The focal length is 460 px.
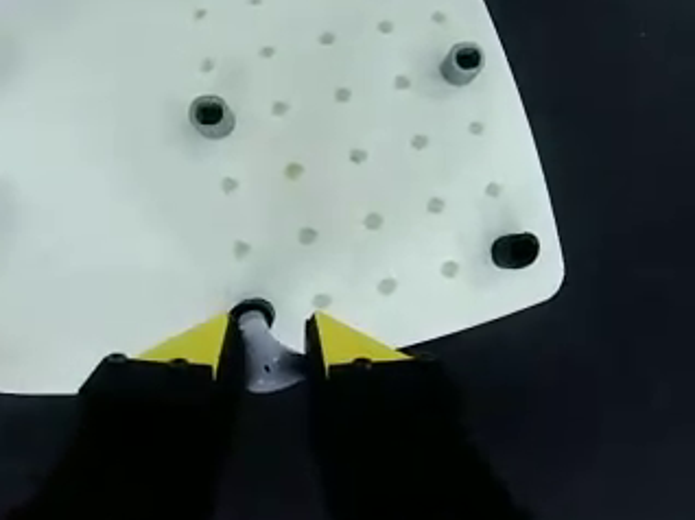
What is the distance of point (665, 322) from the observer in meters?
0.154

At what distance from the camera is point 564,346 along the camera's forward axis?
150mm

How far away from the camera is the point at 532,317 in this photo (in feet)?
0.487

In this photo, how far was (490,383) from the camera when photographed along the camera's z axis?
148mm

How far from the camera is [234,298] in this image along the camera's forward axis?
5.34 inches

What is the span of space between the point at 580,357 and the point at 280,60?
0.146 metres

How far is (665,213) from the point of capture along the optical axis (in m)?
0.153

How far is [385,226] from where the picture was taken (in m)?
0.138

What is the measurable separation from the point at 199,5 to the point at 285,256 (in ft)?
0.289

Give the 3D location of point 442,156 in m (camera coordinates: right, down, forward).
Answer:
(0.030, -0.031, 0.139)

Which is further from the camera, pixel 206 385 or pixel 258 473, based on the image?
pixel 258 473

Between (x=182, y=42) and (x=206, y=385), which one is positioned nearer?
(x=206, y=385)

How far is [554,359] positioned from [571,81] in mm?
99

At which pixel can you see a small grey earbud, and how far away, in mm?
[254, 326], 108 mm

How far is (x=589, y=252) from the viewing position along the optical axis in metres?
0.150

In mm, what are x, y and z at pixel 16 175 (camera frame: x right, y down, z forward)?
(-113, -23, 127)

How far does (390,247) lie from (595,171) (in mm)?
82
